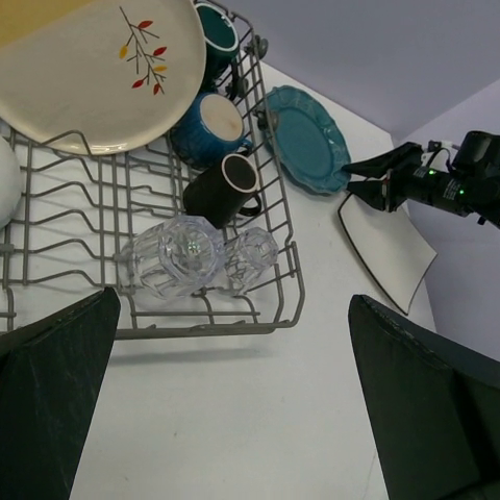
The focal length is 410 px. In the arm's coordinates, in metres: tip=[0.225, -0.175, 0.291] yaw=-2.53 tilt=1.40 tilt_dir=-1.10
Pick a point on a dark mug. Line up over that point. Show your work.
Dark mug: at (223, 188)
Going straight down, the gripper lands at: (38, 387)
Offset right in the picture ~ 0.121 m
Offset up in the picture ~ 0.212 m
Picture right, in the arm's axes = (cos(yaw), sin(yaw)) = (cos(-2.53), sin(-2.53)) = (-0.819, -0.574)
Picture up, in the arm's axes = (-sin(yaw), cos(yaw)) = (0.574, -0.819)
Move = offset right * picture right + offset up * picture up = 0.121 * (-0.819, -0.574) + 0.212 * (0.574, -0.819) = (0.023, -0.243) m
New position = tip + move = (0.225, -0.175) + (0.023, -0.243) = (0.248, -0.418) m
Length of the move = sqrt(0.023**2 + (-0.243)**2) = 0.244 m
Lined up before moving (within 0.02 m)? 0.244 >= 0.02, so no
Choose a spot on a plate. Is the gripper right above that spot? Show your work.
Plate: at (109, 70)
Going straight down, the gripper lands at: (38, 387)
Offset right in the picture ~ -0.025 m (measured parallel to the ground, though from here the point appears right of the landing spot)
Offset up in the picture ~ 0.273 m
Picture right, in the arm's axes = (cos(yaw), sin(yaw)) = (cos(-2.53), sin(-2.53)) = (-0.819, -0.574)
Picture up, in the arm's axes = (-sin(yaw), cos(yaw)) = (0.574, -0.819)
Move = offset right * picture right + offset up * picture up = -0.025 * (-0.819, -0.574) + 0.273 * (0.574, -0.819) = (0.177, -0.209) m
New position = tip + move = (0.225, -0.175) + (0.177, -0.209) = (0.402, -0.384) m
Length of the move = sqrt(0.177**2 + (-0.209)**2) = 0.274 m
Lined up (within 0.02 m)? 0.274 >= 0.02, so no
